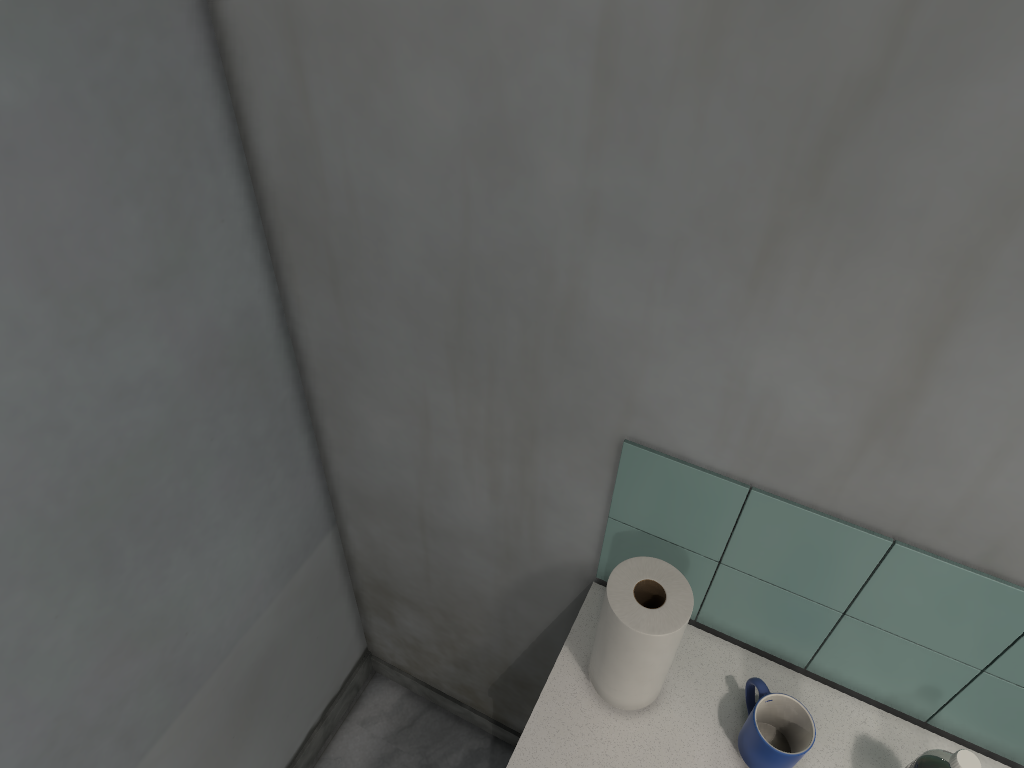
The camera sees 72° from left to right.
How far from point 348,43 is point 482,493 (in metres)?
0.705

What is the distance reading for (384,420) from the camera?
3.881 feet

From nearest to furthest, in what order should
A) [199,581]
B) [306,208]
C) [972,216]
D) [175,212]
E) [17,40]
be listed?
[972,216]
[17,40]
[175,212]
[306,208]
[199,581]

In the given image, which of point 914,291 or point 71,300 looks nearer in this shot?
point 914,291

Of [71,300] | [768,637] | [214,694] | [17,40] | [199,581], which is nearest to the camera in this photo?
[17,40]

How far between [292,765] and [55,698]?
35.96 inches

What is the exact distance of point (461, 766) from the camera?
1.806 meters

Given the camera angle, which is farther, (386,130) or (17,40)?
(386,130)

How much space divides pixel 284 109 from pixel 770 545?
2.709 ft

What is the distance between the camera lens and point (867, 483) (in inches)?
31.82

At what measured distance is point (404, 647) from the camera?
1.790m

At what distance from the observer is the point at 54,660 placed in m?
0.930

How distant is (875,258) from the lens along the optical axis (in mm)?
646

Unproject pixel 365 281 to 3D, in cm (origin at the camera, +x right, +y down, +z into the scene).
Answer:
(-20.4, -14.2, 98.6)

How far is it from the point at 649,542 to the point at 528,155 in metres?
0.594

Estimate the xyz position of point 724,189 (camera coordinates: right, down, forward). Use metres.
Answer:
(0.201, -0.184, 0.670)

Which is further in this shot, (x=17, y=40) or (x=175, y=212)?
(x=175, y=212)

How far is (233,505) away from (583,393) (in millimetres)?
631

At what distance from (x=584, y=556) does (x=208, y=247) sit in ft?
2.402

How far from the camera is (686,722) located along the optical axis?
40.00 inches

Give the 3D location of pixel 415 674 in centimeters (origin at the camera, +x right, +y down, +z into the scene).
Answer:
(-25.5, 76.8, 187.6)

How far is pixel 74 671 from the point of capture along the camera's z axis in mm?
969

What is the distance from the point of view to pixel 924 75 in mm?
542
